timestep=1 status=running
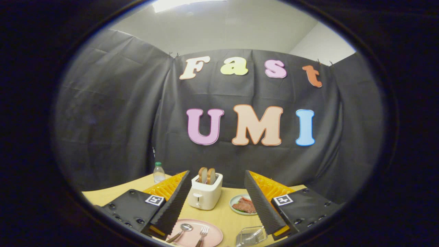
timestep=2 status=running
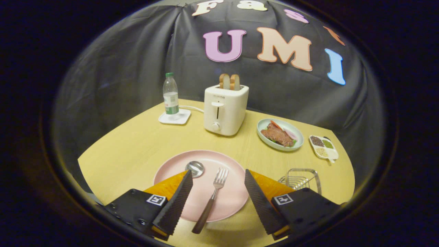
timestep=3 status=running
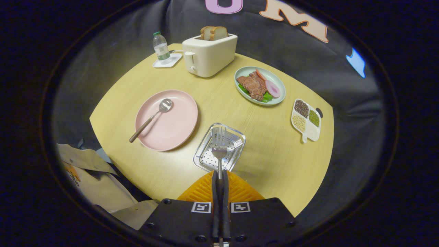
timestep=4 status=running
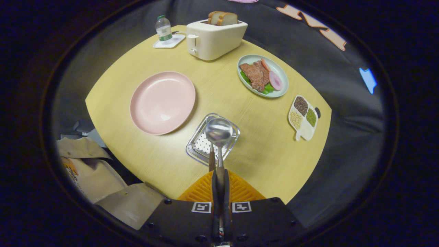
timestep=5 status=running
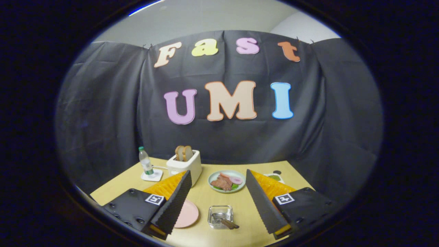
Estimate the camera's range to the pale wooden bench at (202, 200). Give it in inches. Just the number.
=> 15.9
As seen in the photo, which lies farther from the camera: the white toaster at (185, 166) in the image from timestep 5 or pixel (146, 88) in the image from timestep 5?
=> pixel (146, 88) in the image from timestep 5
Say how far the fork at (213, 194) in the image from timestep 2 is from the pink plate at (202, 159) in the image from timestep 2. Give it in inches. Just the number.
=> 4.5
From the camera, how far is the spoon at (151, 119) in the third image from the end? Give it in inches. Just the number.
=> 11.7
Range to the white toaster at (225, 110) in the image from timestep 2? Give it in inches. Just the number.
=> 13.5
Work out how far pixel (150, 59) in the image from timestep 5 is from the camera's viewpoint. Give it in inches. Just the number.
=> 32.0
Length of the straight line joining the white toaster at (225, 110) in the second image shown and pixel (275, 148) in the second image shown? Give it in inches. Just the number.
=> 8.6
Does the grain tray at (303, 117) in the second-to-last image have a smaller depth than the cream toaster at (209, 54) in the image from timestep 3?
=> no
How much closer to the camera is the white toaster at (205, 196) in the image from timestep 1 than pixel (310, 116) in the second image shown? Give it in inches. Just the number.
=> 7.7
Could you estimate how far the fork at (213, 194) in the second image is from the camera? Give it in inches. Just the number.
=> 8.0
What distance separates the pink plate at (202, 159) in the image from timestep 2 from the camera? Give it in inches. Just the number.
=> 11.4
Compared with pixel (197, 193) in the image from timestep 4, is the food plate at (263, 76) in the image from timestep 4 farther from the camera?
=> yes
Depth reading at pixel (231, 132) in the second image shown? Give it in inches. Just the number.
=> 15.3
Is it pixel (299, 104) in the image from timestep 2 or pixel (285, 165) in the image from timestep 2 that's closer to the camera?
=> pixel (285, 165) in the image from timestep 2
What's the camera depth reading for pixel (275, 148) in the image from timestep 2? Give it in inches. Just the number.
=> 13.4
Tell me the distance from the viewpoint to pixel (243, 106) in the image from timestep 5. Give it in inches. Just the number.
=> 30.8
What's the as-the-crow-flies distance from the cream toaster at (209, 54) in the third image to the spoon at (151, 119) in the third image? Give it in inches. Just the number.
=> 11.6
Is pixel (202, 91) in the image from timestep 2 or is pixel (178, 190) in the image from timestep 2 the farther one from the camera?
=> pixel (202, 91) in the image from timestep 2
